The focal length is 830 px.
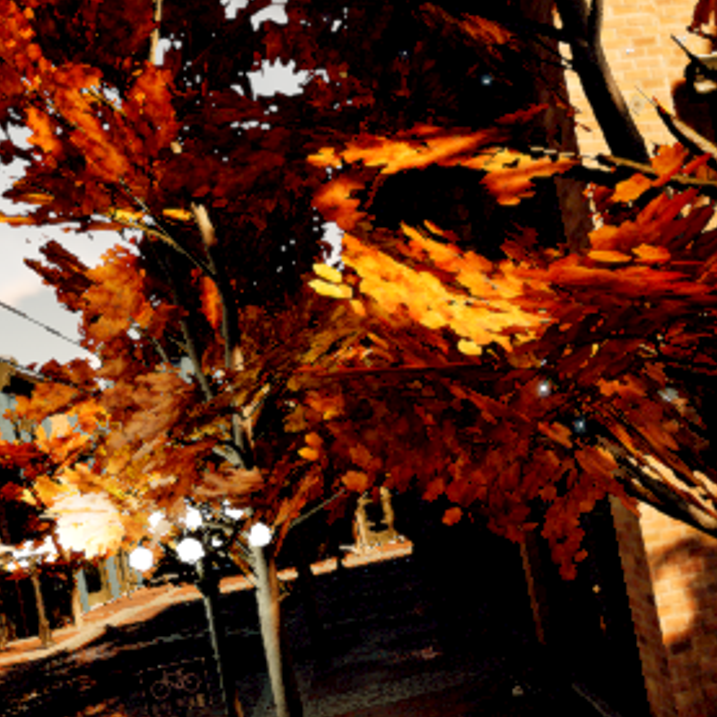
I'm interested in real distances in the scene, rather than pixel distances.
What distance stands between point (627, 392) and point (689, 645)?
492cm

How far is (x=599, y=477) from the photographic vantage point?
120 inches

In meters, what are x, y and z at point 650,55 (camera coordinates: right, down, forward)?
(2.57, -2.59, 7.22)

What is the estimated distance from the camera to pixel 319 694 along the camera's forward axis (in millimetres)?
13644

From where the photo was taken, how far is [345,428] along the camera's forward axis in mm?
4375

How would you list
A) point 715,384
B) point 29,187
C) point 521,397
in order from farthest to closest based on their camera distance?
1. point 29,187
2. point 521,397
3. point 715,384

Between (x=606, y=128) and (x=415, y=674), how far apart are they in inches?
441

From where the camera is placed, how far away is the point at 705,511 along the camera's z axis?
3.97 meters

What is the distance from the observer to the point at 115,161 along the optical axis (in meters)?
8.64

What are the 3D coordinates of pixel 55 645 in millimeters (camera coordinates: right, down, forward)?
(-10070, 9983, 29365)

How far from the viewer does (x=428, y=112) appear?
5.41 metres

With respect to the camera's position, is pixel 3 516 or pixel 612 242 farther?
pixel 3 516

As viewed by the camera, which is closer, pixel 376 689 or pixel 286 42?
pixel 286 42

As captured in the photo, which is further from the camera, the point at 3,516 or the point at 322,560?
the point at 322,560

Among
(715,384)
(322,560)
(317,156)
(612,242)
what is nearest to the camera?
(612,242)

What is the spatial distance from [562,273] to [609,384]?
3.37 ft

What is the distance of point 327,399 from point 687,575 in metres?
4.06

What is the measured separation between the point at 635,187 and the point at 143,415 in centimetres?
716

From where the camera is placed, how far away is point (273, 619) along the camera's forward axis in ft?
32.1

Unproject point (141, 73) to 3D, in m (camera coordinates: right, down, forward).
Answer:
(-2.18, -2.93, 9.80)

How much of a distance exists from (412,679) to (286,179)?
10528 mm

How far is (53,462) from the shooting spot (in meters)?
36.1

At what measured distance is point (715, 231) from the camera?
1.85 m
